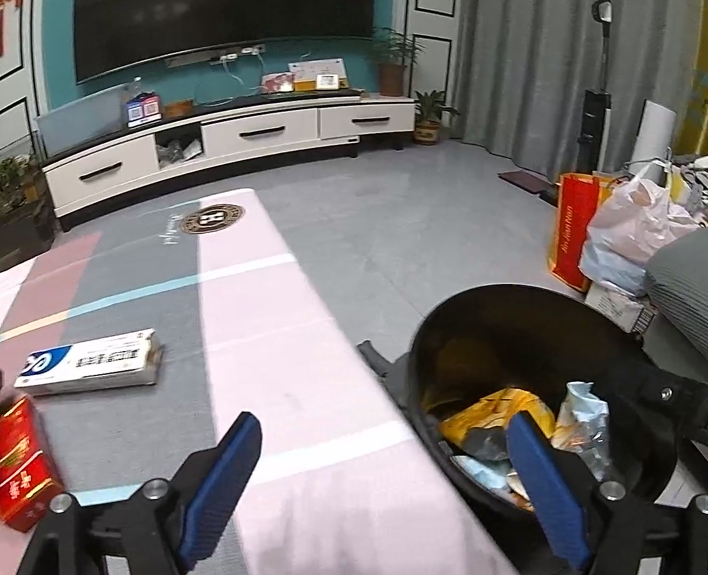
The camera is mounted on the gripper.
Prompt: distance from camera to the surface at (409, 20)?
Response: About 2.13m.

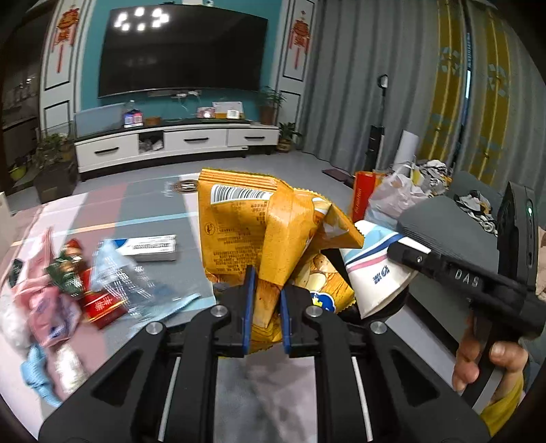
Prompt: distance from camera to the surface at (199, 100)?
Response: About 1.99m.

